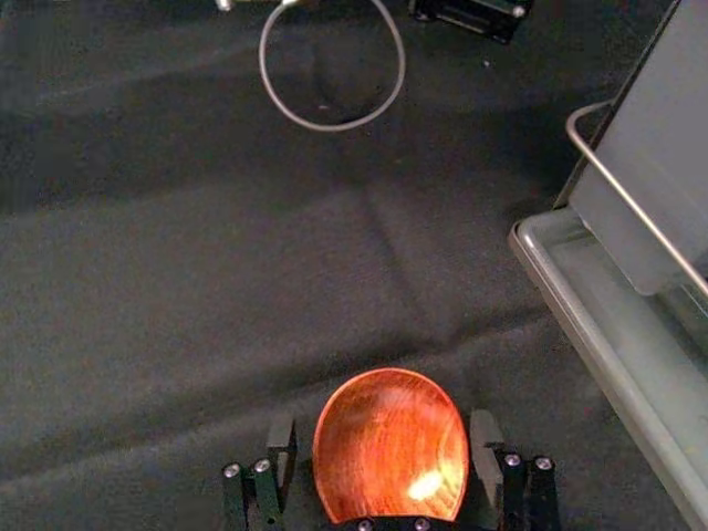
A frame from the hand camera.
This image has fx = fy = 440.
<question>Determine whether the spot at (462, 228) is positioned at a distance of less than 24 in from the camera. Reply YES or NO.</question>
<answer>YES.</answer>
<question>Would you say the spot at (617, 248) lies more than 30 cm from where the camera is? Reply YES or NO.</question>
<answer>NO.</answer>
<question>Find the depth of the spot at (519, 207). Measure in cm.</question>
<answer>About 26.1 cm.</answer>
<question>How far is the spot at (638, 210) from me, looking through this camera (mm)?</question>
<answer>About 157 mm.</answer>
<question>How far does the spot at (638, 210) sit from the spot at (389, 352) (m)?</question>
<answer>About 0.121 m.</answer>
